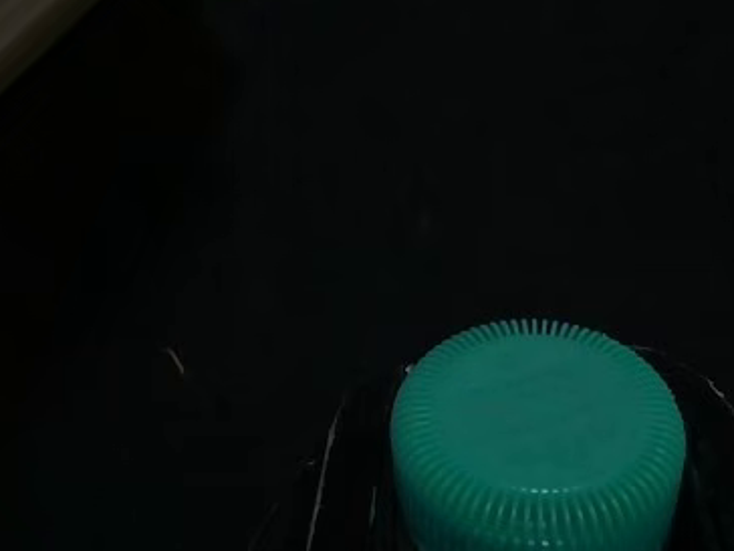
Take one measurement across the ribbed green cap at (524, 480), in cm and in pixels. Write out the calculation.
Real span: about 2.4 cm
Opposite edges: (394, 480), (680, 480)
Apparent span = 680 - 394 = 286 px
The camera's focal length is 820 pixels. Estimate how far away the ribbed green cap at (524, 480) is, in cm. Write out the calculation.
Depth = focal length * real span / apparent span = 820 * 2.4 / 286 = 6.9 cm
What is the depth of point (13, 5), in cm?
63.7
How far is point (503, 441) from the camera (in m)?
0.07
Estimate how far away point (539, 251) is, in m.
0.72
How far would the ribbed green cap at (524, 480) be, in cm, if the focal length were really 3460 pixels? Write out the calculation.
Depth = focal length * real span / apparent span = 3460 * 2.4 / 286 = 29.0 cm
